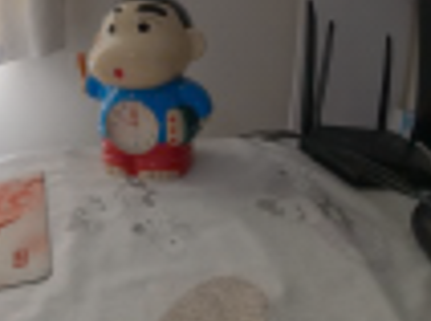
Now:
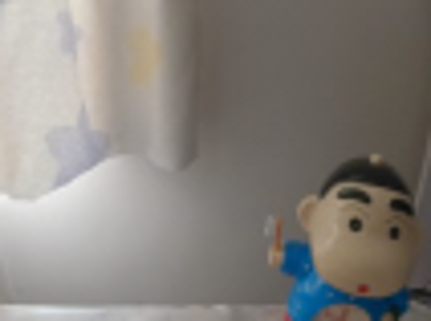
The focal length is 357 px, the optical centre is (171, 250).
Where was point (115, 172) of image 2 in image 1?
[10, 73]
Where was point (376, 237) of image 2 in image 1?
[125, 33]
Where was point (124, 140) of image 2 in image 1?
[13, 46]
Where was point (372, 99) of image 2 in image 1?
out of view
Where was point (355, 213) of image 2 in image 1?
[111, 21]
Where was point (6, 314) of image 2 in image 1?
out of view
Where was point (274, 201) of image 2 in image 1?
hidden
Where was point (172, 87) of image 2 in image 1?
out of view
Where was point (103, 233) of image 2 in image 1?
[5, 127]
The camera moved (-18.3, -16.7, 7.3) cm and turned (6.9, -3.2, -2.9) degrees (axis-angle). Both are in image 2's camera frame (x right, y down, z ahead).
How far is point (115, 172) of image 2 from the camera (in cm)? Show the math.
In image 1: (10, 73)
Lens distortion: too large to triangulate
Depth: about 59.9 cm
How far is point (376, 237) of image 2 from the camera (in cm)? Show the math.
In image 1: (125, 33)
Lens distortion: too large to triangulate
Depth: about 25.5 cm
